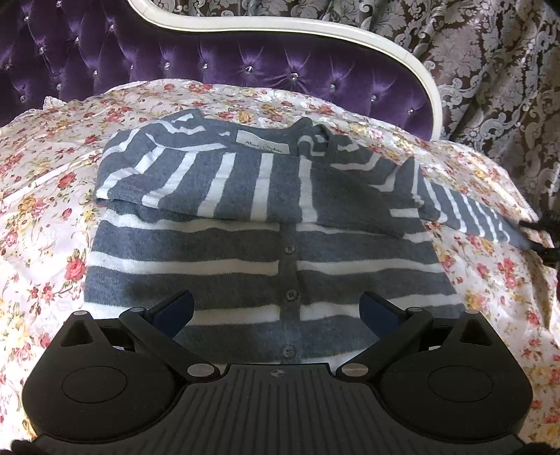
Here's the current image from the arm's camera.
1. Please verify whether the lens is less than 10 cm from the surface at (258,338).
no
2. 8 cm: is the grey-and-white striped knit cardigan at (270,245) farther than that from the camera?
yes
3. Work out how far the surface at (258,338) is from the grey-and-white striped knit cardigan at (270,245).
It's about 7 cm.
